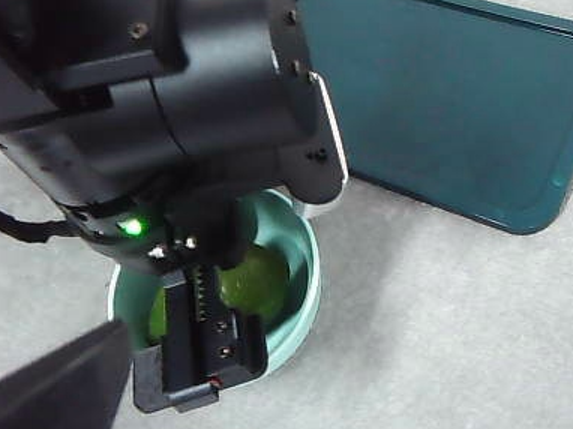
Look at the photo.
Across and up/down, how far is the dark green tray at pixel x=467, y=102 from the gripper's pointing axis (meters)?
right 0.060 meters; down 0.047 meters
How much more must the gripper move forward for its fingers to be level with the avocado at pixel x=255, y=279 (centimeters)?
22.1 centimeters
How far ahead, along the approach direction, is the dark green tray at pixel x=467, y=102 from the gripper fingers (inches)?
13.5 inches
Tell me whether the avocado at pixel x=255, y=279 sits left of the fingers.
yes
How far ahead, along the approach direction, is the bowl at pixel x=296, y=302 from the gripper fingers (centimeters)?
23.6 centimeters
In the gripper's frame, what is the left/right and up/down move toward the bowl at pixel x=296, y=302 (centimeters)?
left 4.9 centimeters; down 13.8 centimeters
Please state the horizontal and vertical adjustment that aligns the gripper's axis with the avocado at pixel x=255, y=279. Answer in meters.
left 0.068 meters; down 0.115 meters
